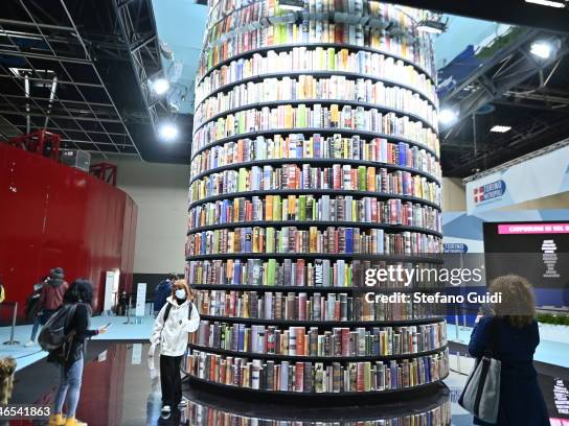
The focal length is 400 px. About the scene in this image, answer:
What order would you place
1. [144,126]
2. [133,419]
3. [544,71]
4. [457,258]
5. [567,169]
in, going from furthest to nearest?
[144,126]
[544,71]
[567,169]
[457,258]
[133,419]

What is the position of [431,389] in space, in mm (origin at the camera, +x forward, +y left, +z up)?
(4718, -1732, -2088)

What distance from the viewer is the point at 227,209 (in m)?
4.77

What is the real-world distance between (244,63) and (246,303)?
2919 millimetres

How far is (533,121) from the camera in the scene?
12.6 metres

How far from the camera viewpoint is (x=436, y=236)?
17.0 feet

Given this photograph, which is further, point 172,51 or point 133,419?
point 172,51

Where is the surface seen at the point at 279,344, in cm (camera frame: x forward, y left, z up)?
(425, 5, -138)

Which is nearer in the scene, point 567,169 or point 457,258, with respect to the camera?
point 457,258

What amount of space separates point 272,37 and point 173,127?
8.03m

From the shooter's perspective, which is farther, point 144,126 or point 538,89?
point 144,126

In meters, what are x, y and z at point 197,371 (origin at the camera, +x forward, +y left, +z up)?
(4.62, 0.99, -1.80)

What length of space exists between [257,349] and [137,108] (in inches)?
368

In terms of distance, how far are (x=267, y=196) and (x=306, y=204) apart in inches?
18.4

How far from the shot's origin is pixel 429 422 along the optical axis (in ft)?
12.2

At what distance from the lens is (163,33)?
8.99 meters

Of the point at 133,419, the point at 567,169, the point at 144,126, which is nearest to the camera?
the point at 133,419

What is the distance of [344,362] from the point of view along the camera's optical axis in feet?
13.9

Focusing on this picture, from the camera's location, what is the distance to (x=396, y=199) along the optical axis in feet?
15.2

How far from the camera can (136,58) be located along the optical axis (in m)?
9.05

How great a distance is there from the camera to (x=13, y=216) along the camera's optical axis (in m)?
9.81

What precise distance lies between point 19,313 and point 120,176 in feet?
25.3

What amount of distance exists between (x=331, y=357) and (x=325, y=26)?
3.80 metres
